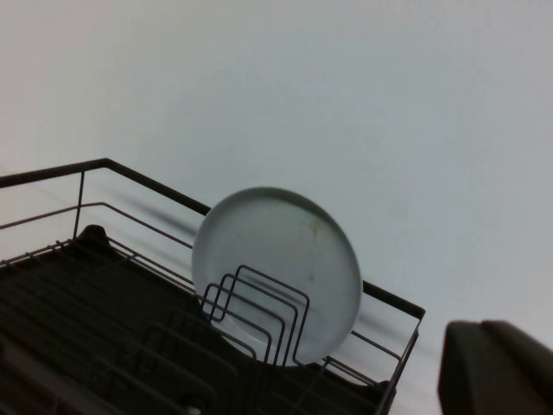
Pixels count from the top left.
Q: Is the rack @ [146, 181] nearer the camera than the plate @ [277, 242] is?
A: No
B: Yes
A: A
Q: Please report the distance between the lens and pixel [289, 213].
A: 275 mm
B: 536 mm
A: B
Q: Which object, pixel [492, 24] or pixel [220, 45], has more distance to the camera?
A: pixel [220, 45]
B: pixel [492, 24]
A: A
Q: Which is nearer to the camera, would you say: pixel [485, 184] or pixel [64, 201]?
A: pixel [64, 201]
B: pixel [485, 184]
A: B
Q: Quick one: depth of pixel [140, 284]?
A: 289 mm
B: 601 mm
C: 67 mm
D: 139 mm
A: B
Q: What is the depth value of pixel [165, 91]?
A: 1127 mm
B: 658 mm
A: B
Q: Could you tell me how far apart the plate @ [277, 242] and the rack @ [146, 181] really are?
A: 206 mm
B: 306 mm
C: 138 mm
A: A
